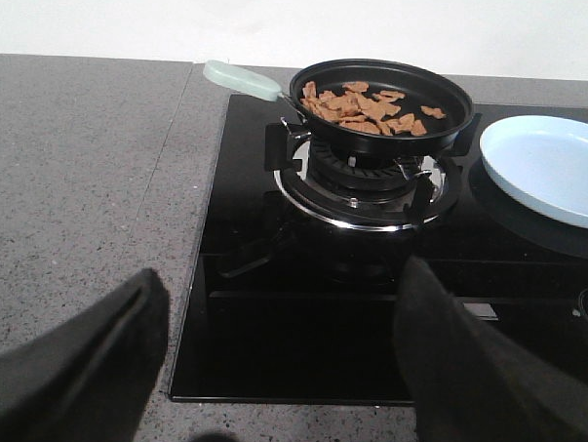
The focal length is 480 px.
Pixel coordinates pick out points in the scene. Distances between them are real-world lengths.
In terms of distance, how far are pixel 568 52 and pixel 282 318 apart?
24.45 inches

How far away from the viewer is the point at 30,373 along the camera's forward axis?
7.0 cm

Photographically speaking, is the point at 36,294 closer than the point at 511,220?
Yes

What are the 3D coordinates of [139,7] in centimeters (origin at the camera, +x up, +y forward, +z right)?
(28.7, 63.5, -20.7)

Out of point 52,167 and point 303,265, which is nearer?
point 303,265

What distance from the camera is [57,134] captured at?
521mm

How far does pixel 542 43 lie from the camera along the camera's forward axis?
2.236 feet

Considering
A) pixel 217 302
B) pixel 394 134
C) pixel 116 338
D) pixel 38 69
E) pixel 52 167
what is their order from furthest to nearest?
1. pixel 38 69
2. pixel 52 167
3. pixel 394 134
4. pixel 217 302
5. pixel 116 338

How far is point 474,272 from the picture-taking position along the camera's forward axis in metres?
0.388

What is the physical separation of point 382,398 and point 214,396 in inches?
4.07

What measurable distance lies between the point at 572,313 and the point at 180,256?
30.3cm

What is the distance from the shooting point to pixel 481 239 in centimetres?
41.9

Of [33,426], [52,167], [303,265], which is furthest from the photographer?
[52,167]

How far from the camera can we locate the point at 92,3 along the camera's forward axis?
630 millimetres

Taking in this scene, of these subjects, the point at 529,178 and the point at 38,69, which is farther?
the point at 38,69

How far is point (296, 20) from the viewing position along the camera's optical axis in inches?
25.65

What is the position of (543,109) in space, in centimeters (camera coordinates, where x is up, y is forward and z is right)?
(14.6, 62.9, 32.8)

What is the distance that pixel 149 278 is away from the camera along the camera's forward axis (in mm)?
103

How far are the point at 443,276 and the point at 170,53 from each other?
50.7 centimetres

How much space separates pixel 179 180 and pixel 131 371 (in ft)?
1.279

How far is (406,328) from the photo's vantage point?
11.4cm

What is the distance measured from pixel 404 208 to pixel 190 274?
0.625ft

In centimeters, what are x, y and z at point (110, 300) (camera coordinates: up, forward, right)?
(-1.5, 9.3, -3.5)
